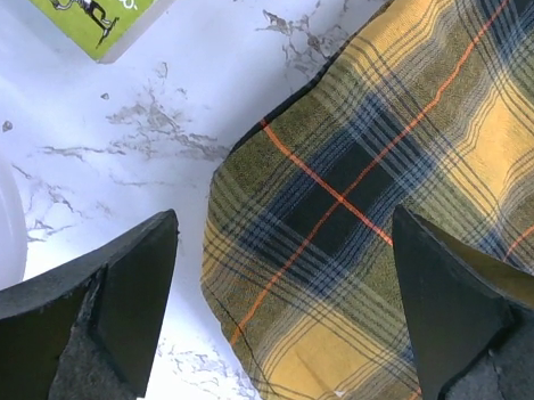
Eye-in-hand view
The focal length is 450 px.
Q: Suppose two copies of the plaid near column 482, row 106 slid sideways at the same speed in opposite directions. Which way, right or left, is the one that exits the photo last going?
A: Left
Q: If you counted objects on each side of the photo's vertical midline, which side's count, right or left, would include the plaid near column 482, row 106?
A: Right
